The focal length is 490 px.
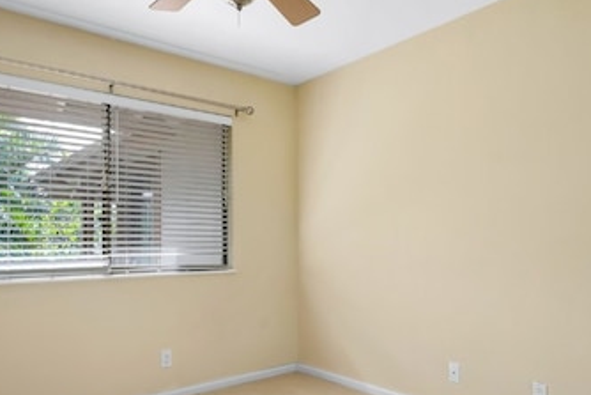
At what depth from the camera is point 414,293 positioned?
331cm

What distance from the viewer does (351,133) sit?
3.91 metres

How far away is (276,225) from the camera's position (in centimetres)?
424

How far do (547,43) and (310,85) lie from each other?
2019 millimetres

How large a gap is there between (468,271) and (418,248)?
1.33 feet

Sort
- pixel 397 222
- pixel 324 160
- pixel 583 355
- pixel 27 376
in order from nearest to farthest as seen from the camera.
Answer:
pixel 583 355
pixel 27 376
pixel 397 222
pixel 324 160

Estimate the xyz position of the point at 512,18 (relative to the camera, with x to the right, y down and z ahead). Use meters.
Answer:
(1.24, -1.00, 2.90)

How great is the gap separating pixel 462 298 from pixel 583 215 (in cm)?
87

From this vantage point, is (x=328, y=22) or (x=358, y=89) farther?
(x=358, y=89)

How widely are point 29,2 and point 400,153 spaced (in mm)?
2453

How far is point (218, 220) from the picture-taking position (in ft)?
12.9

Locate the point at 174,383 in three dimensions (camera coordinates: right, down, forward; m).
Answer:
(-0.88, 1.37, 3.51)

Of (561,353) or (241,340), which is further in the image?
(241,340)

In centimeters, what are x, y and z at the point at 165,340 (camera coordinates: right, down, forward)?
(-94, 105, 351)

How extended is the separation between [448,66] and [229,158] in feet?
5.82

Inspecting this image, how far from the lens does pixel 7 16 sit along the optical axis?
309cm

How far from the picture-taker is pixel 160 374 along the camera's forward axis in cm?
345

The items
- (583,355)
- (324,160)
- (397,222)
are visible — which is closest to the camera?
(583,355)

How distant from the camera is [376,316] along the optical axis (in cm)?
357

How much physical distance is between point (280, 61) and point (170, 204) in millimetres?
1373

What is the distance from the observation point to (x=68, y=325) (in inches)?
123

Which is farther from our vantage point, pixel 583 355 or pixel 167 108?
pixel 167 108

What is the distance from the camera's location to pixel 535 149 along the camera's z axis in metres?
2.74
